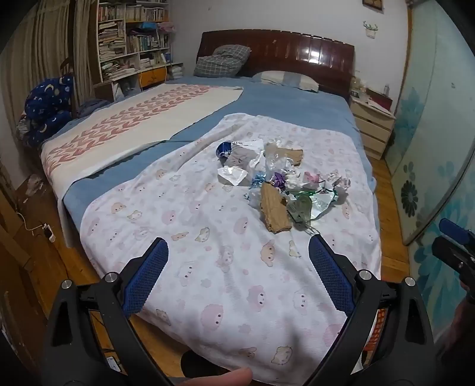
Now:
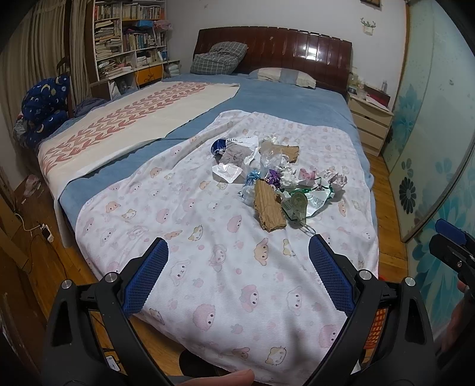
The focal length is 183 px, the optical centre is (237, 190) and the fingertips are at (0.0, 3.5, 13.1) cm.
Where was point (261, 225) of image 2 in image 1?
[267, 226]
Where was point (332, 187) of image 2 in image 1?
[336, 190]
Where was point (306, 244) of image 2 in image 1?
[307, 245]
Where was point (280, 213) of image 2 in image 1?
[285, 215]
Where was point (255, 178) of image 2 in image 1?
[261, 180]
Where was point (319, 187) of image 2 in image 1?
[323, 190]
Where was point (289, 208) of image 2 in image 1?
[294, 210]
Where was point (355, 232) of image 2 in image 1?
[358, 234]
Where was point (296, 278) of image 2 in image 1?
[302, 279]
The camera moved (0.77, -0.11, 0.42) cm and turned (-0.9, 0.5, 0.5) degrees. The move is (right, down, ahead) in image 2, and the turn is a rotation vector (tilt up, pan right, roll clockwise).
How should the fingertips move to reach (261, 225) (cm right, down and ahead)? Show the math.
Match in image 1: (267, 226)
Lens distortion: small
With the camera's turn undone = (267, 226) rotated by (0.9, -0.5, -0.5) degrees = (266, 223)
Parallax in x = 266 - 261 = 5 px, too small to triangulate
Depth by eye ≈ 26.4 cm
Right of the camera = (x - centre x) * depth / focal length = (261 - 237) * 26.4 / 183 = 3.5 cm
Down from the camera = (y - centre y) * depth / focal length = (225 - 190) * 26.4 / 183 = 5.0 cm
Offset = (right, down, depth) - fingertips = (3.5, 5.0, 26.4) - (0.0, 3.5, 13.1) = (3.5, 1.5, 13.3) cm
Between the fingers? no
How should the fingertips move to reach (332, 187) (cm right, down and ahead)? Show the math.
Match in image 1: (336, 190)
Lens distortion: too large to triangulate
Depth by eye ≈ 31.5 cm
Right of the camera ≈ 18.2 cm
Down from the camera ≈ -0.6 cm
Offset = (right, down, depth) - fingertips = (18.2, -0.6, 31.5) - (0.0, 3.5, 13.1) = (18.2, -4.1, 18.4) cm
Between the fingers? no
